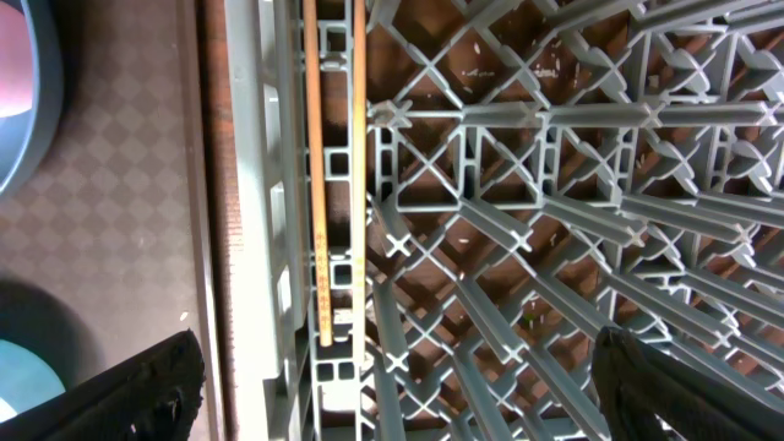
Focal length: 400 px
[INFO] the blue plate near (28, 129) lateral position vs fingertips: Left by 160 millimeters.
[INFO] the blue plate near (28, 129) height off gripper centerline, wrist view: Up by 35 millimeters.
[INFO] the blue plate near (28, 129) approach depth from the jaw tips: 102 millimeters.
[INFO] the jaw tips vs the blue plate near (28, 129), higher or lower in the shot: Lower.
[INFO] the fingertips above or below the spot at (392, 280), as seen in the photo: Below.
